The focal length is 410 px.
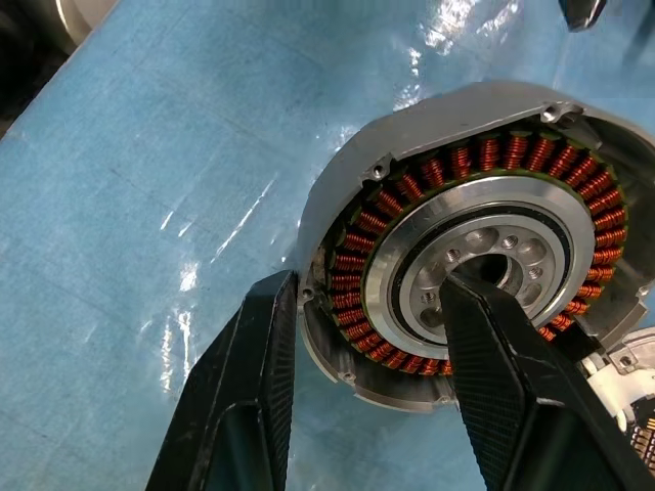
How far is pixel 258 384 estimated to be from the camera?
2.46 inches

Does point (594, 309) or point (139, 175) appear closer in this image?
point (594, 309)

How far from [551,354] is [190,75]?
5.94 inches

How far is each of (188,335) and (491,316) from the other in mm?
106

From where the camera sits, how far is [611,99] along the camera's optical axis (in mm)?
174

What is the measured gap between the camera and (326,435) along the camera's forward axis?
0.142m

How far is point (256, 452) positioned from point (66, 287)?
11.3 cm

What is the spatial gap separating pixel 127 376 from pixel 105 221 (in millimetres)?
56

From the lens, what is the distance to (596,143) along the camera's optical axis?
9.1 centimetres

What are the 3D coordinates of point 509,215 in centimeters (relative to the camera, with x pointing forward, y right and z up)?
(9.0, 4.2, 0.7)

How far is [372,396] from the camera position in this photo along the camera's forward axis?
11.6 cm

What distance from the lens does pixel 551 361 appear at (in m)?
0.065

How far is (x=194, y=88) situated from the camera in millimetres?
154

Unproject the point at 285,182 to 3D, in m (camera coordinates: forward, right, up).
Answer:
(0.153, -0.014, 0.025)

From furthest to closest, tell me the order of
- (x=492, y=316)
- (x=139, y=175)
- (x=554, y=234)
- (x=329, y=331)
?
1. (x=139, y=175)
2. (x=329, y=331)
3. (x=554, y=234)
4. (x=492, y=316)

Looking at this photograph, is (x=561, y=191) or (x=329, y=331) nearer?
(x=561, y=191)

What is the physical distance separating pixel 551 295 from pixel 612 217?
0.078 feet

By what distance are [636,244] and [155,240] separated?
0.146m

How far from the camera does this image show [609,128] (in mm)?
86

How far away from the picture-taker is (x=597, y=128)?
3.50 inches

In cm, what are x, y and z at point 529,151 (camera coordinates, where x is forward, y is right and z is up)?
(8.6, 4.5, 2.1)

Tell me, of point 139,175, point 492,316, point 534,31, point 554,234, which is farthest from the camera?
point 534,31

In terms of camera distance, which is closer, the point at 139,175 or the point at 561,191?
the point at 561,191
